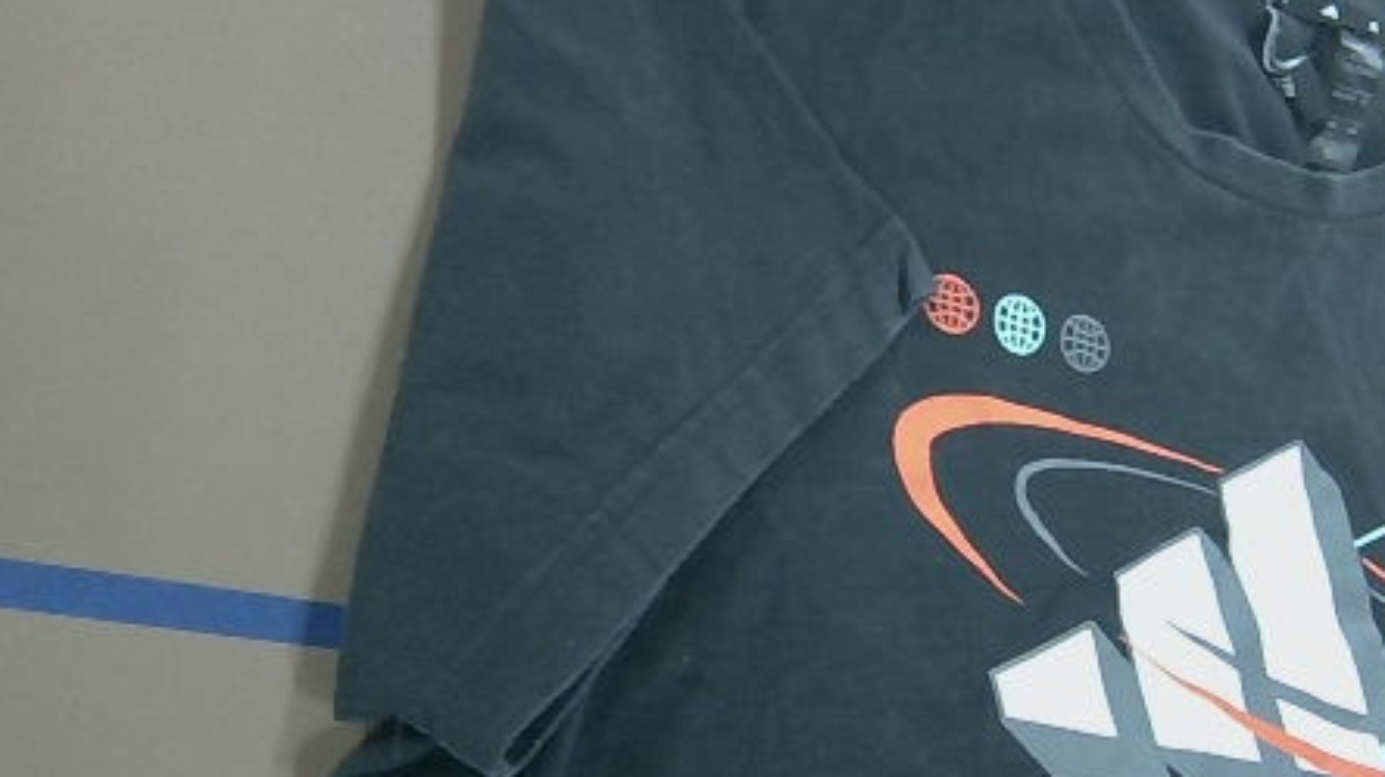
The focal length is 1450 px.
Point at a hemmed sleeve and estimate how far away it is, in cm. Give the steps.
Location: (662, 269)
Opposite edges: (434, 231), (889, 338)
Apparent size = √((889 - 434)² + (338 - 231)²) = 467 px
True size ≈ 12.3 cm
Depth = focal length × true size / apparent size = 1450 × 12.3 / 467 = 38.2 cm
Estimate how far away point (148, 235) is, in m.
0.320
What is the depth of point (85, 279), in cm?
31.2
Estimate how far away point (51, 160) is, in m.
0.313
